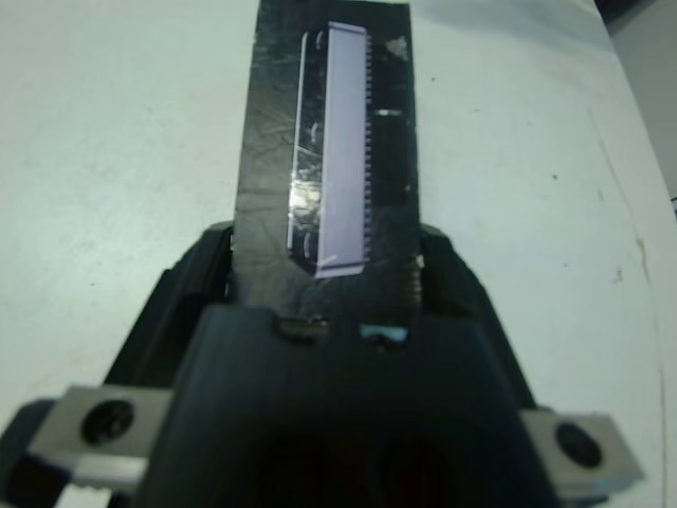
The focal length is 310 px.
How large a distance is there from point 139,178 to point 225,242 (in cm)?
6.9

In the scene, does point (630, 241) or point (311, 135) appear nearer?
point (311, 135)

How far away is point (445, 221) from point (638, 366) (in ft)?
0.402

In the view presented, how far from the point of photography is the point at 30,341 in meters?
0.103

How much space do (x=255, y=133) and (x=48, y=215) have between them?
0.089 meters

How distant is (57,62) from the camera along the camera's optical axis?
144 mm

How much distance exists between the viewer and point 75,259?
0.380ft

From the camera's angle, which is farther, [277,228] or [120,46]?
[120,46]

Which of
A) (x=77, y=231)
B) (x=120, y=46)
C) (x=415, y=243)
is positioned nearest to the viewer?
(x=415, y=243)

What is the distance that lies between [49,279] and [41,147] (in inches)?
2.33

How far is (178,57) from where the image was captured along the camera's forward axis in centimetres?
16.2

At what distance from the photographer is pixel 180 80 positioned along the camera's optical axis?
0.157 meters

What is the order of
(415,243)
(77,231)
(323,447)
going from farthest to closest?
(77,231)
(415,243)
(323,447)

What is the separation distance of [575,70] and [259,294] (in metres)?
0.301

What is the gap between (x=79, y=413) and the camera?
0.156 ft

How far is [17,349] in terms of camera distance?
102mm

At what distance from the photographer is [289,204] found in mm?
96

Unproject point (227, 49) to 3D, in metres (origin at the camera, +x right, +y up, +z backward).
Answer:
(-0.053, 0.115, -0.172)

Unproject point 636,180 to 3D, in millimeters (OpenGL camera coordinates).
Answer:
(211, 51, -204)

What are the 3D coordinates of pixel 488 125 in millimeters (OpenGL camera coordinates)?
(101, 80, -191)

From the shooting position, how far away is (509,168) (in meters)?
0.182

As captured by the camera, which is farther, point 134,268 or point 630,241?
point 630,241

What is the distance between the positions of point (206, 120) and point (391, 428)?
0.156 metres
